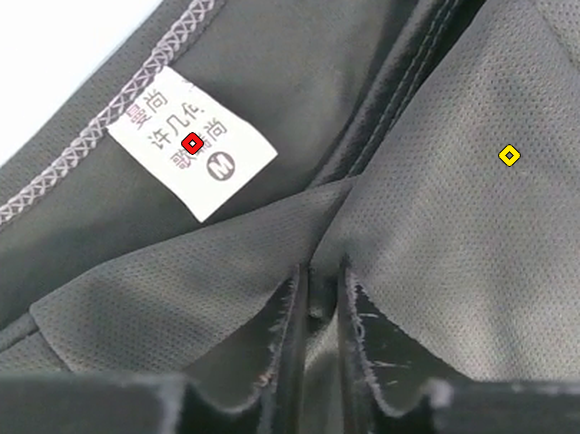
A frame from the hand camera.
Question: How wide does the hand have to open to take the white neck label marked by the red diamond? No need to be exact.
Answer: 30 millimeters

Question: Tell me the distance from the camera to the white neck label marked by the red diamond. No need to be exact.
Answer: 129 millimeters

